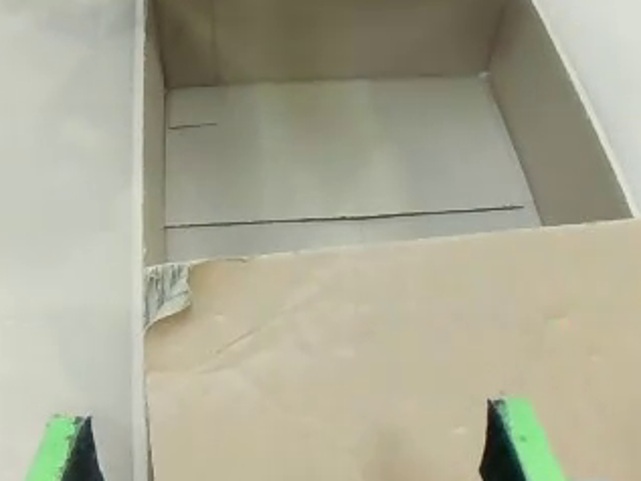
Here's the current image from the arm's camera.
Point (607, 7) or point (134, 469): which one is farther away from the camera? point (607, 7)
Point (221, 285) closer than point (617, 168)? Yep
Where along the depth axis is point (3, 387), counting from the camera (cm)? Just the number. 28.4
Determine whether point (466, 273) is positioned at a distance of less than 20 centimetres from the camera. Nope
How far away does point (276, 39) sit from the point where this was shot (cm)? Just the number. 48.9
